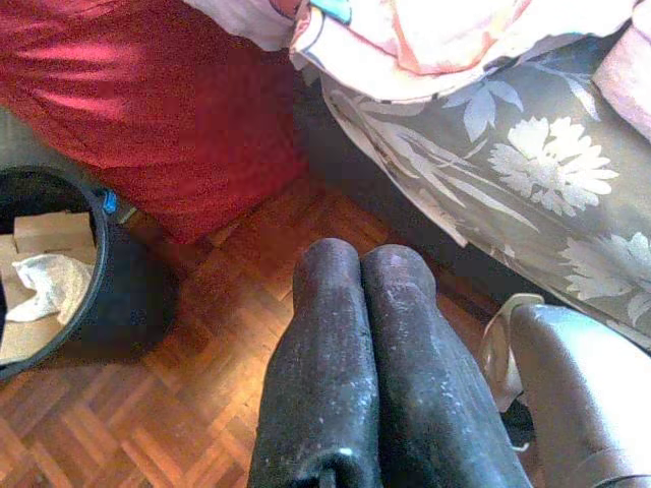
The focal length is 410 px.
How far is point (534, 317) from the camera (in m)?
0.329
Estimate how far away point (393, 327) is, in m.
0.066
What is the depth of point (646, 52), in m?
0.320
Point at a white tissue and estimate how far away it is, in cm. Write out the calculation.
Location: (59, 279)
Edge pixels: (47, 314), (54, 254)
Span in the image = √((54 − 47)² + (314 − 254)²) = 60 px
Actual span ≈ 9.6 cm
Depth = focal length × actual span ÷ span in the image = 410 × 9.6 ÷ 60 = 65.6 cm
